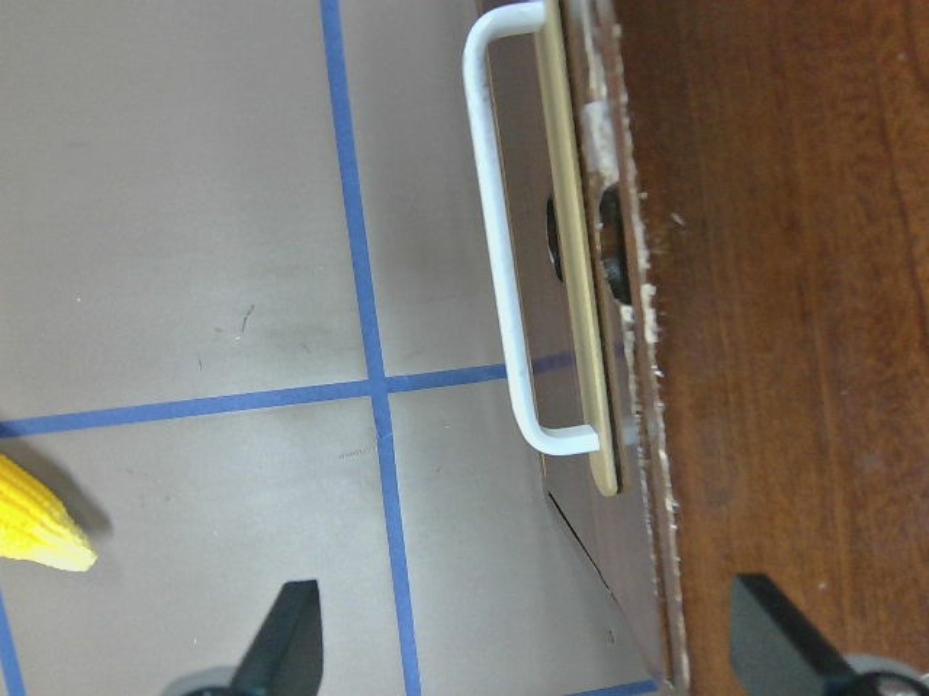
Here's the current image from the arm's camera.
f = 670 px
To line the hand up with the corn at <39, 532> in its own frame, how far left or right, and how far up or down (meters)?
left 0.247 meters / down 0.064 meters
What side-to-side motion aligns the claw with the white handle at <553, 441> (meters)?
right 0.020 meters
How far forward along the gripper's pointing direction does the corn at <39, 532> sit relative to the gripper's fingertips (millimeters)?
196 millimeters
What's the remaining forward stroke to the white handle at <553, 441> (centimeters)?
10.2 centimeters
